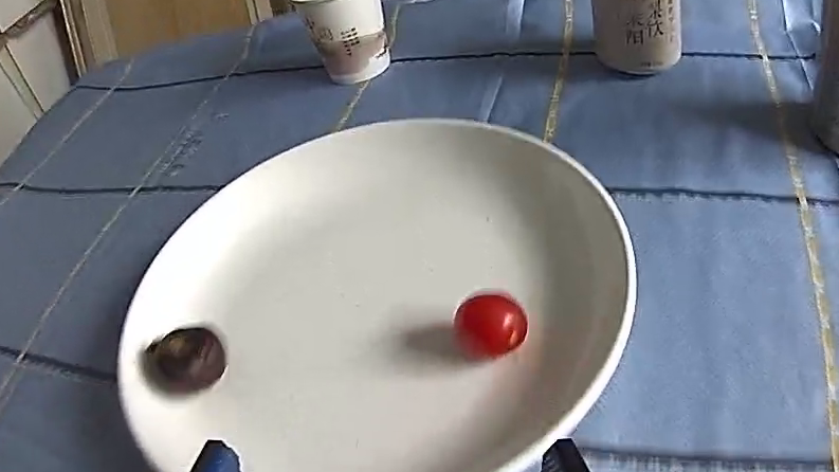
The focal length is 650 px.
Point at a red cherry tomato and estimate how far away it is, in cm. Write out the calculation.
Pixel: (491, 325)
Endpoints: (458, 339), (523, 310)
Span in pixels = sqrt((523 - 458)**2 + (339 - 310)**2) = 71 px
Physical span ~ 3.2 cm
Distance from the camera = focal length * physical span / span in pixels = 650 * 3.2 / 71 = 29.3 cm
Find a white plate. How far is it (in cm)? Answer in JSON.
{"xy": [348, 214], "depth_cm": 38.3}
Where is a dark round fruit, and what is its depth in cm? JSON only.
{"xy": [186, 357], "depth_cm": 30.5}
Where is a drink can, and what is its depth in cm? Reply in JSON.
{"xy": [636, 7], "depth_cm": 38.5}
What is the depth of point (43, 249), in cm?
46.4
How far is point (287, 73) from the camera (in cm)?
55.6
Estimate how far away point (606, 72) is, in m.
0.440
